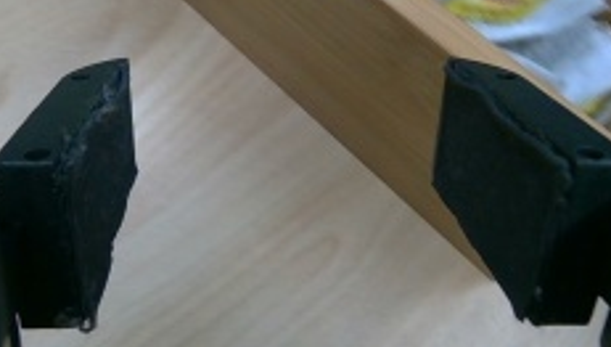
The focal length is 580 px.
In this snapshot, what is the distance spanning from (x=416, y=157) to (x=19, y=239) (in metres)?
0.144

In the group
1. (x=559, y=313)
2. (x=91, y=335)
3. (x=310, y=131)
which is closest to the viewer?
(x=559, y=313)

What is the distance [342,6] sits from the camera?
6.81 inches

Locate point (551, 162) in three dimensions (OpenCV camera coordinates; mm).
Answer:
(32, -2, 78)

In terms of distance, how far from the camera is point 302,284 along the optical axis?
0.197 meters

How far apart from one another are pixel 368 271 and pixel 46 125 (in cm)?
14.4

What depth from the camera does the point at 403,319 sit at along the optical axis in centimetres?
19.9

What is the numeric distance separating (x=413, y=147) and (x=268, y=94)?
6.4cm

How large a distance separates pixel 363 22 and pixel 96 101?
105 mm

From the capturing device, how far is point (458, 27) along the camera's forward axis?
0.159 meters

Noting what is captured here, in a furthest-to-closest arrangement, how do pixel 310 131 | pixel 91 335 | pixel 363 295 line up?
pixel 310 131, pixel 363 295, pixel 91 335

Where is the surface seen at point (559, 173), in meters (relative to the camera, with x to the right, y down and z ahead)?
(0.032, 0.000, 0.077)

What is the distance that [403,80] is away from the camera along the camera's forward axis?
0.175 metres

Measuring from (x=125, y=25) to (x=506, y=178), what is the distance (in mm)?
184

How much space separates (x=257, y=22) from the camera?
0.210m

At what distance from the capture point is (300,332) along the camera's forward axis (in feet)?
0.627

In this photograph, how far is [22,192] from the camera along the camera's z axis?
70mm

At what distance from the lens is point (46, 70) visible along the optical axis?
211 millimetres

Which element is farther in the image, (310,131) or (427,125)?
(310,131)

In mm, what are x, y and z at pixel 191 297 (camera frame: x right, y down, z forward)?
(-37, 40, 189)

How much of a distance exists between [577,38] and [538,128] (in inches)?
4.94

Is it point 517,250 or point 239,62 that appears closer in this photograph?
point 517,250

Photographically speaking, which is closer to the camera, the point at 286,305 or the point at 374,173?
the point at 286,305
